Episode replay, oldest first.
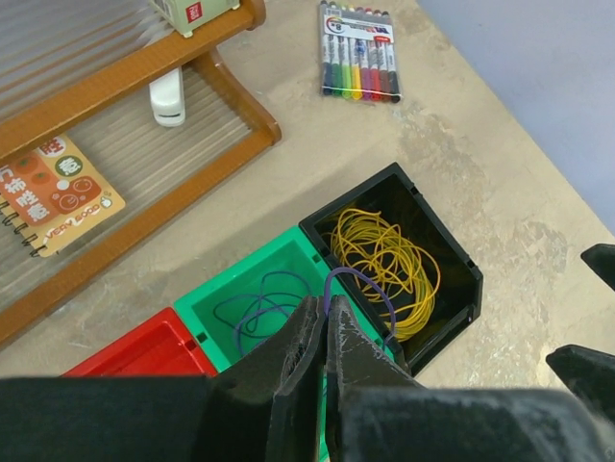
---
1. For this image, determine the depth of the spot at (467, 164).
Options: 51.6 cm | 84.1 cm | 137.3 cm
51.6 cm
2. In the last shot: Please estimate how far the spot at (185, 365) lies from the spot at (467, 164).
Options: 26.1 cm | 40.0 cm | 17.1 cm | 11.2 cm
40.0 cm
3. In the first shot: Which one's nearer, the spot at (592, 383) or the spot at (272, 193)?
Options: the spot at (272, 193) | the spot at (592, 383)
the spot at (592, 383)
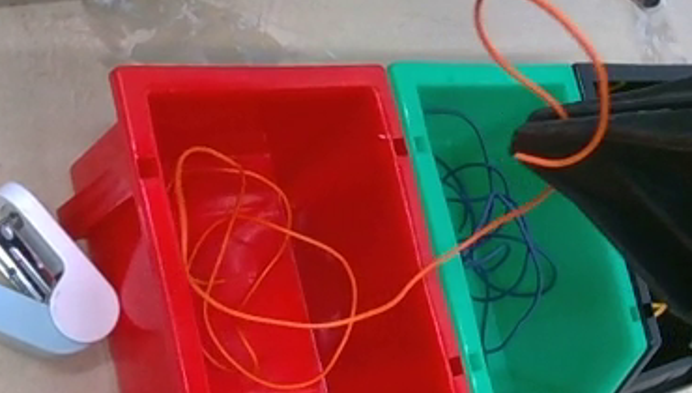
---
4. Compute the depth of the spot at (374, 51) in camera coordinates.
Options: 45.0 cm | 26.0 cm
45.0 cm
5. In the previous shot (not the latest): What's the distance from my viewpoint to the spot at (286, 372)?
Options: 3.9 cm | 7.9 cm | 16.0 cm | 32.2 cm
7.9 cm
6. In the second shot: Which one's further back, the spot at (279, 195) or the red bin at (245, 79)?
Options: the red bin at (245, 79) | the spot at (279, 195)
the spot at (279, 195)
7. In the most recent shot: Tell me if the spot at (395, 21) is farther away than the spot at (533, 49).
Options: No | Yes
No
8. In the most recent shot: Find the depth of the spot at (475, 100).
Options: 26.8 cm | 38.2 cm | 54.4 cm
38.2 cm
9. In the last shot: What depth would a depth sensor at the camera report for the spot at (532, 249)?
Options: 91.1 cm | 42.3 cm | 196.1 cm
42.3 cm
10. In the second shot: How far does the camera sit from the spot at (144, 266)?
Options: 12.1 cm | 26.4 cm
26.4 cm
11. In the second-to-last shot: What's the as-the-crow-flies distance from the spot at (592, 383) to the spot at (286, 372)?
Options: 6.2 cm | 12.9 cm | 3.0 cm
12.9 cm
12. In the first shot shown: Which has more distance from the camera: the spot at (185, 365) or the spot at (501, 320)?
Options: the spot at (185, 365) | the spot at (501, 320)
the spot at (501, 320)
